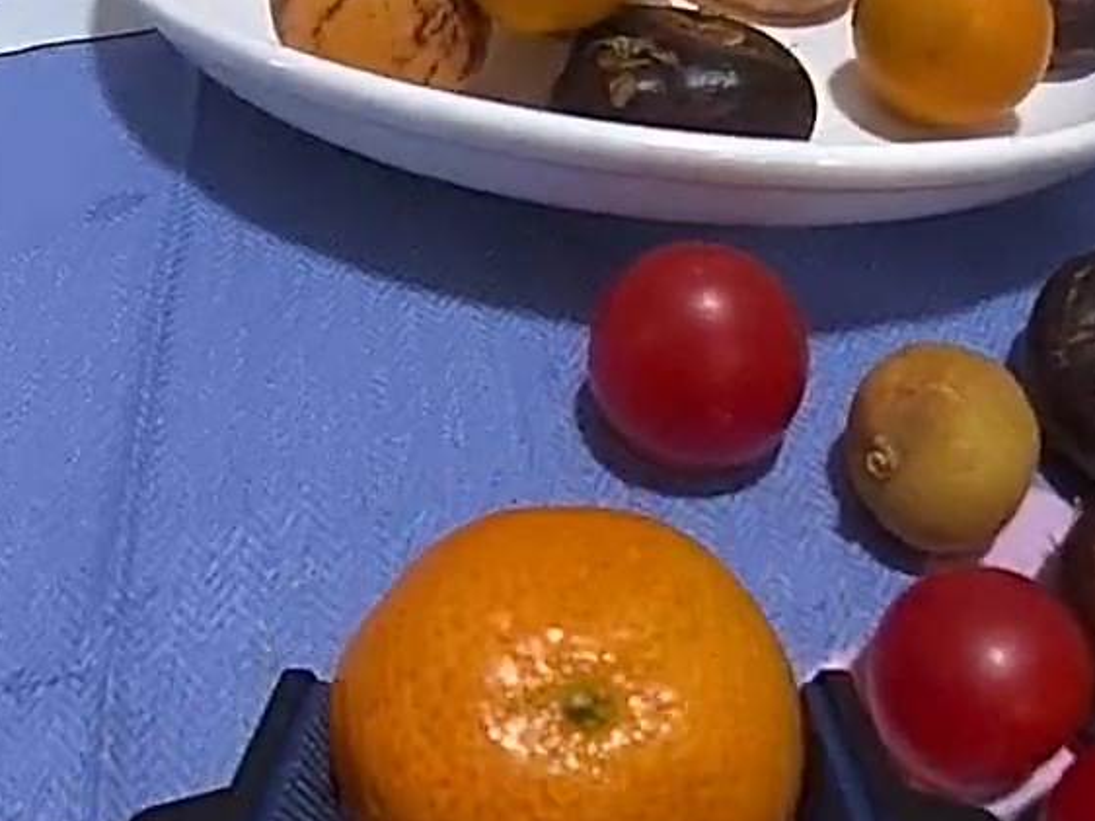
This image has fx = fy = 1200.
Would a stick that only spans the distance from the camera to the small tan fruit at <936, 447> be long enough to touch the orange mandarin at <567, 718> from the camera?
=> Yes
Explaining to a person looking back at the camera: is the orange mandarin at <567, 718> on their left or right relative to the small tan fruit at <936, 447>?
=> Right
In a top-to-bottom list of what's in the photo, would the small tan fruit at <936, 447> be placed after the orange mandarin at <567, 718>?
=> No
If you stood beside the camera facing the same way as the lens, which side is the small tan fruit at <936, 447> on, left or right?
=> Right
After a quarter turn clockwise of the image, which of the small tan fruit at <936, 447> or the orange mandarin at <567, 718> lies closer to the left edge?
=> The orange mandarin
